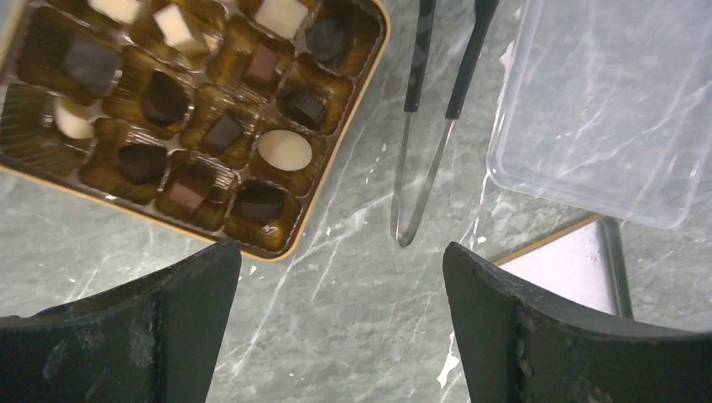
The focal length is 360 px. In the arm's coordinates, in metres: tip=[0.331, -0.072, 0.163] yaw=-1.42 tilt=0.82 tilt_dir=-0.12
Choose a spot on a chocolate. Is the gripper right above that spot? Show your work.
Chocolate: pixel (166, 101)
Where the gripper would land: (307, 216)
Error right in the image ≈ -0.083 m
Error up in the image ≈ 0.070 m
Image right, in the arm's axes = (cos(yaw), sin(yaw)) = (cos(-1.42), sin(-1.42)) = (0.150, -0.989)
Image up, in the arm's axes = (-sin(yaw), cos(yaw)) = (0.989, 0.150)
Move = error right × image right + error up × image up = -0.083 × (0.150, -0.989) + 0.070 × (0.989, 0.150) = (0.057, 0.093) m
Target = tip + move = (0.331, -0.072) + (0.057, 0.093) = (0.388, 0.021) m
Length of the move = √(0.057² + 0.093²) = 0.109 m
Lined up (within 0.02 m)? 0.109 ≥ 0.02, so no
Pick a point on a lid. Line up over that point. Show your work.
Lid: pixel (599, 146)
Where the gripper would land: (307, 216)
Error right in the image ≈ 0.294 m
Error up in the image ≈ 0.057 m
Image right, in the arm's axes = (cos(yaw), sin(yaw)) = (cos(-1.42), sin(-1.42)) = (0.150, -0.989)
Image up, in the arm's axes = (-sin(yaw), cos(yaw)) = (0.989, 0.150)
Move = error right × image right + error up × image up = 0.294 × (0.150, -0.989) + 0.057 × (0.989, 0.150) = (0.100, -0.282) m
Target = tip + move = (0.331, -0.072) + (0.100, -0.282) = (0.431, -0.354) m
Length of the move = √(0.100² + (-0.282)²) = 0.299 m
Lined up already (within 0.02 m)? 0.299 ≥ 0.02, so no
